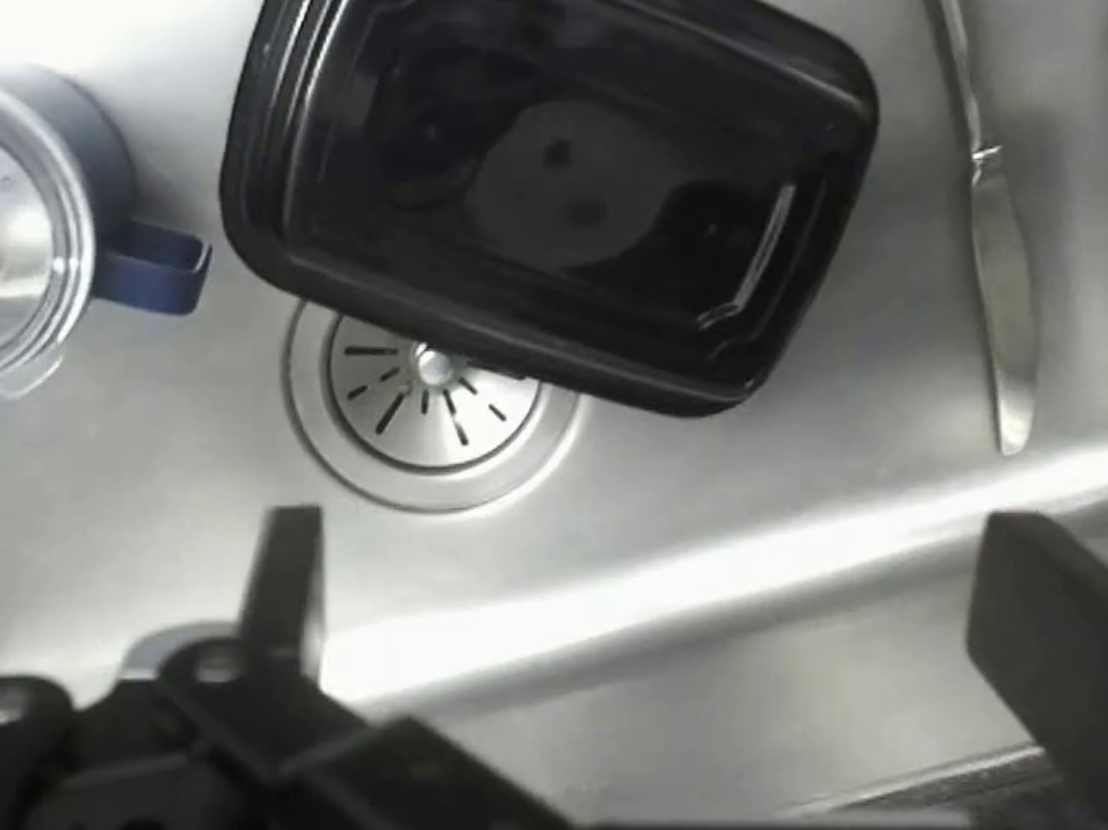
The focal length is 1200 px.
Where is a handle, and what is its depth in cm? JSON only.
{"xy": [141, 283], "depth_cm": 34.4}
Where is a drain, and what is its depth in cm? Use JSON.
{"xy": [438, 430], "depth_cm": 46.9}
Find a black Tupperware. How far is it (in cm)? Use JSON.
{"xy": [546, 149], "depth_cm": 38.1}
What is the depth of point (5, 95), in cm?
31.6
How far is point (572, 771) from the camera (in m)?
0.470
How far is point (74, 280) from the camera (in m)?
0.323
